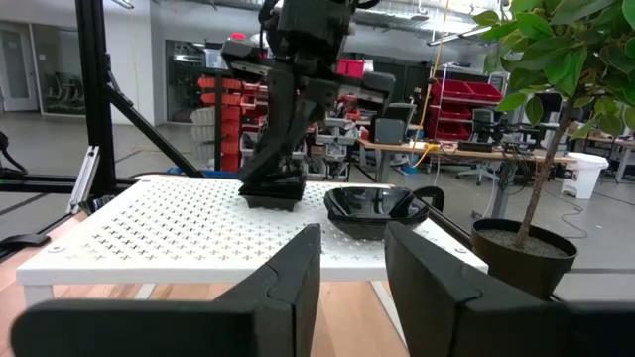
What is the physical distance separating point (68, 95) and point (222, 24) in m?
2.197

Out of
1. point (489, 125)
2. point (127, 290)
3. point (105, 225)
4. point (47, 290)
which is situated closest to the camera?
point (47, 290)

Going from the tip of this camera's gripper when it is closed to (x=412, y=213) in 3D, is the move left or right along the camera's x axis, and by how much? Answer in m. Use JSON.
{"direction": "right", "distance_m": 0.069}

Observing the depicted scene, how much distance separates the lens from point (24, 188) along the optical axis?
0.622 metres

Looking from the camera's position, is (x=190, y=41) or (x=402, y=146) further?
(x=190, y=41)

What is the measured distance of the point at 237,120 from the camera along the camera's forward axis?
233.0 centimetres

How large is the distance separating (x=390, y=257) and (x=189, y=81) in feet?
16.015

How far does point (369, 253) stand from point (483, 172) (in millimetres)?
4152

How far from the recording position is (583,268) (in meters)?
2.240

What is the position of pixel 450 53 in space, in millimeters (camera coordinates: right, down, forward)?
(1760, -1681, 4246)

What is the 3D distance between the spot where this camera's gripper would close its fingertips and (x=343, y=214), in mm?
152

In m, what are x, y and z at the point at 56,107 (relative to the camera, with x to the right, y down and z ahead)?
(-3.396, -0.936, 4.129)

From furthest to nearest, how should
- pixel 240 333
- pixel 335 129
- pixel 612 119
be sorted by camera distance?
pixel 335 129 > pixel 612 119 > pixel 240 333

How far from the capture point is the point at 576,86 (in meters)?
0.310

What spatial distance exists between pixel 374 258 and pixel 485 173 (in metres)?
4.166

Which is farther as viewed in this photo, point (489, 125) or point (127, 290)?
point (489, 125)

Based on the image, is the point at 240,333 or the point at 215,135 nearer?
the point at 240,333

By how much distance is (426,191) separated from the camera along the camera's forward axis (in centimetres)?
82.0

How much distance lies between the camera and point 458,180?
3.965 meters

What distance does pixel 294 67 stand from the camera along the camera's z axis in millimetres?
325

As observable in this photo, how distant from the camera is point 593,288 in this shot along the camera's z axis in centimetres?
203.6

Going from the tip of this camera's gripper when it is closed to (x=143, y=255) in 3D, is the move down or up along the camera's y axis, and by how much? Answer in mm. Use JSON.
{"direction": "down", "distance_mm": 32}

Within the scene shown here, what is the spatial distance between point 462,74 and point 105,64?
418.9cm

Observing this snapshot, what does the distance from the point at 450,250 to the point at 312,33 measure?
0.224 meters

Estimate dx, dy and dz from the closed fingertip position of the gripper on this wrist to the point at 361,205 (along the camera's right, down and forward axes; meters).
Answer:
(0.028, 0.005, 0.179)

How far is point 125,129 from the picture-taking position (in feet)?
13.496

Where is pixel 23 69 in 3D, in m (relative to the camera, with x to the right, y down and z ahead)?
(-3.624, -1.351, 3.925)
